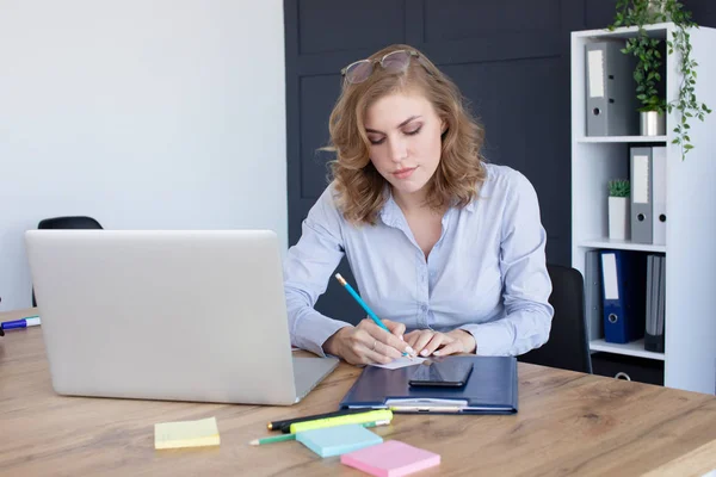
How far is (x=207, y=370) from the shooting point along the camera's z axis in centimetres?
141

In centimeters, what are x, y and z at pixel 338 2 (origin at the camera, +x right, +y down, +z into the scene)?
(-10, -121, 464)

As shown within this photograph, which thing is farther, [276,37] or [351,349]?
[276,37]

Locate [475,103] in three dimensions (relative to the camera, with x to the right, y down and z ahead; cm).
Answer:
(53, -61, 411)

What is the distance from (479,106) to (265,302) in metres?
2.93

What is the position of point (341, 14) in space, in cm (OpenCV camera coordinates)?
(-8, -114, 463)

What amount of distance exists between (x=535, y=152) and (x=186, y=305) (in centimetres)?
283

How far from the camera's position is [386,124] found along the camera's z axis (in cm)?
195

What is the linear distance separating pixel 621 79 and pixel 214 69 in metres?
2.05

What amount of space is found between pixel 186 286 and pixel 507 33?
2942mm

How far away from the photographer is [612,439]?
1.20 meters

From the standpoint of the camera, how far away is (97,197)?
3.99 m

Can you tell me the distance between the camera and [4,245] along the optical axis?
3.67 m

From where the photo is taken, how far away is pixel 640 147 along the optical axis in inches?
134

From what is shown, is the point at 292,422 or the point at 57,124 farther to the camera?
the point at 57,124

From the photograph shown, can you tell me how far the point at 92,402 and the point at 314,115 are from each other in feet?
11.3

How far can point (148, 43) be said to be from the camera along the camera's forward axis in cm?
419

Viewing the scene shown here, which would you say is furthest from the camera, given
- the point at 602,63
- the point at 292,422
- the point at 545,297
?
the point at 602,63

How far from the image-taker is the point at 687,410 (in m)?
1.32

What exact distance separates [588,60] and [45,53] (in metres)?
2.20

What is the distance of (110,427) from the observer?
133 cm

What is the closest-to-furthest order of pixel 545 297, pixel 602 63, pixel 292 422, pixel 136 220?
pixel 292 422
pixel 545 297
pixel 602 63
pixel 136 220
